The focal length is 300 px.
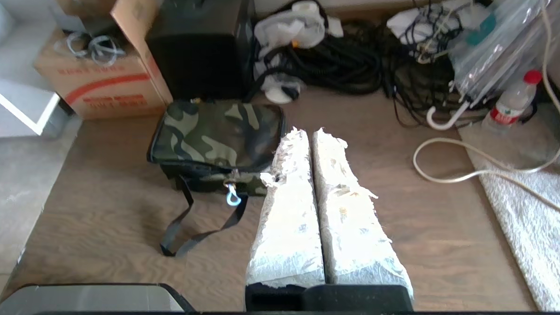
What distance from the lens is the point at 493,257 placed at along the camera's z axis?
2.213ft

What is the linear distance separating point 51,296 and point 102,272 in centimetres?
28.8

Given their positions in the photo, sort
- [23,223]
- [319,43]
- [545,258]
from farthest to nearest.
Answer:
[319,43]
[23,223]
[545,258]

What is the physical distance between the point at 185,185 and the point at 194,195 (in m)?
0.13

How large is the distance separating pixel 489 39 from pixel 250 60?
0.65 meters

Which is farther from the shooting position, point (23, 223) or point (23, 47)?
point (23, 47)

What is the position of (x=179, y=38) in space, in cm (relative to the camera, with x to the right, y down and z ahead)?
(-27.4, -32.3, 82.6)

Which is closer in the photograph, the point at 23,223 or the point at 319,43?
the point at 23,223

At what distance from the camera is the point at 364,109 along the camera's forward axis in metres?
0.95

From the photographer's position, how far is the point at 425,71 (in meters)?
1.00

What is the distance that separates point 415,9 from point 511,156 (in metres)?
0.61

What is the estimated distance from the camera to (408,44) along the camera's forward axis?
1008mm

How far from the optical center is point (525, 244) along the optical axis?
685 mm

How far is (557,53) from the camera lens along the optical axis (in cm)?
75.3

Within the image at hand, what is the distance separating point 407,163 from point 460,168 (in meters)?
0.14

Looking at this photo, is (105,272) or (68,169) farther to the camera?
(68,169)

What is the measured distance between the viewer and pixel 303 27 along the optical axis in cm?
98.3

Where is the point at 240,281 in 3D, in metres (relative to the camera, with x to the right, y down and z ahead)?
(-0.090, 0.284, 0.692)

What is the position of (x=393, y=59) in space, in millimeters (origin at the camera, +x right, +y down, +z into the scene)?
(390, -336, 1034)

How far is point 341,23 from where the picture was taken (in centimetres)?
119.8

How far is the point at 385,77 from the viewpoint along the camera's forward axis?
98.7cm

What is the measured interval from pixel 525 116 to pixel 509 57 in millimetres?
289

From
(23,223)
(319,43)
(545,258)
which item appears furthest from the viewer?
(319,43)
